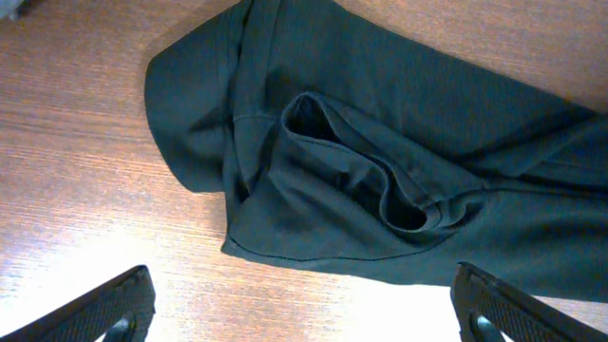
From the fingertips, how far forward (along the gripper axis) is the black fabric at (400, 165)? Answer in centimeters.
14.5 centimeters.
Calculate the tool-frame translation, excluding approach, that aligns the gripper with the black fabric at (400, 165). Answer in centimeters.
Right by 7.4 centimeters, then down by 2.8 centimeters.
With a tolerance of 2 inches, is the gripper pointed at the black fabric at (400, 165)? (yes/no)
No.
